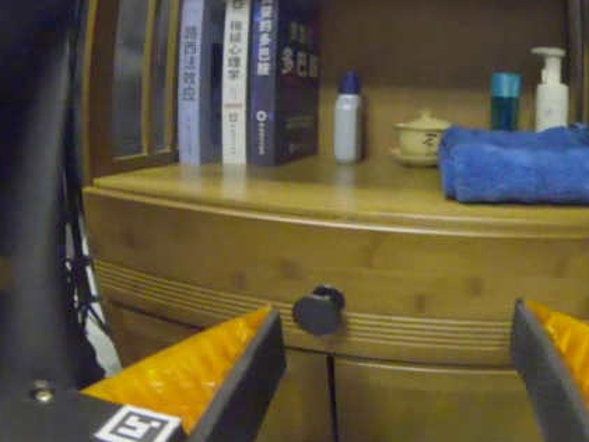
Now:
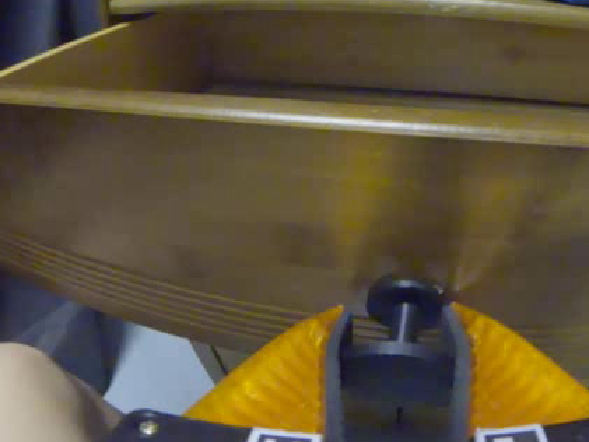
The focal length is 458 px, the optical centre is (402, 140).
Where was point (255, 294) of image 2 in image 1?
hidden
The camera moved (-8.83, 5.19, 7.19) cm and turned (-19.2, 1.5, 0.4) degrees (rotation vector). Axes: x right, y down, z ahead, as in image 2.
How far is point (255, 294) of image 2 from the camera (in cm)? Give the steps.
Match in image 1: hidden, so can't triangulate
Estimated depth ≈ 15.2 cm
